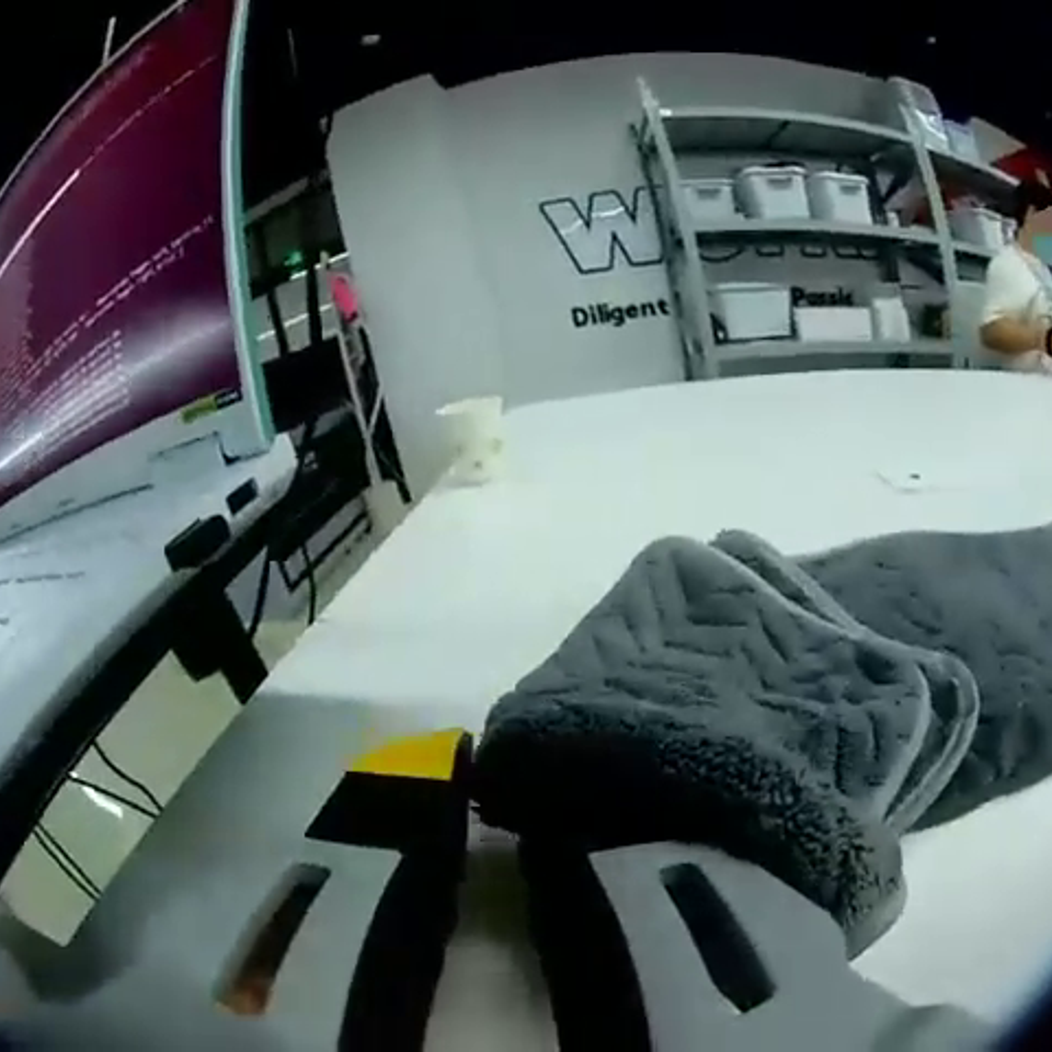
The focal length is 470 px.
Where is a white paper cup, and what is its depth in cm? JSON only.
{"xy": [472, 421], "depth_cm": 47.0}
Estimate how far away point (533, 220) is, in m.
2.106
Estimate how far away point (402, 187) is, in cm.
200.0
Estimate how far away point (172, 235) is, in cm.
10.2
